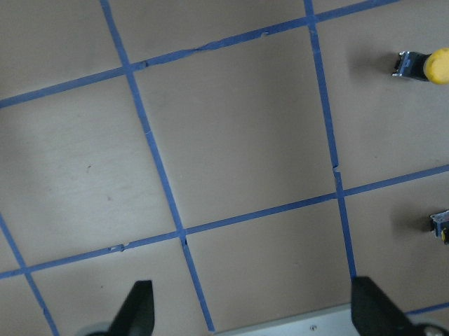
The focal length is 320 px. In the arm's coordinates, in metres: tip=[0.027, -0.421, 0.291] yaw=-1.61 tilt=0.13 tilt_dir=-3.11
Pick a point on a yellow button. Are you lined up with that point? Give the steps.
Yellow button: at (437, 63)
Where the gripper would land: (233, 162)
Offset right in the picture ≈ 0.217 m
Offset up in the picture ≈ 0.123 m
Picture right, in the arm's axes = (cos(yaw), sin(yaw)) = (cos(-1.61), sin(-1.61)) = (-0.039, -0.999)
Picture up, in the arm's axes = (-sin(yaw), cos(yaw)) = (0.999, -0.039)
Move = offset right × picture right + offset up × picture up = 0.217 × (-0.039, -0.999) + 0.123 × (0.999, -0.039) = (0.114, -0.222) m
New position = tip + move = (0.027, -0.421) + (0.114, -0.222) = (0.141, -0.643) m
Distance to move = √(0.114² + (-0.222)²) = 0.250 m
Lined up (within 0.02 m)? 0.250 ≥ 0.02, so no
